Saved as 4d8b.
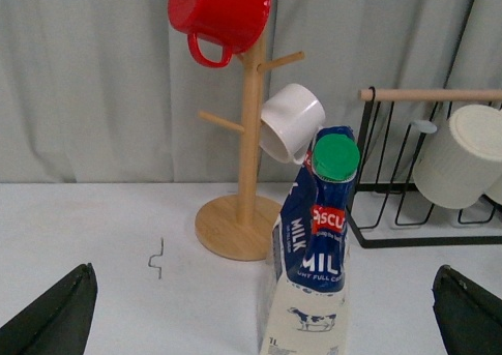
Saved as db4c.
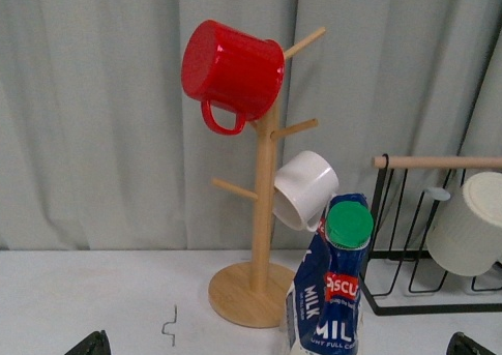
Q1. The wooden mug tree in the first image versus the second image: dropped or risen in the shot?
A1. risen

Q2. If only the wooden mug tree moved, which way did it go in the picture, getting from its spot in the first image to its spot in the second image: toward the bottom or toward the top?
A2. toward the bottom

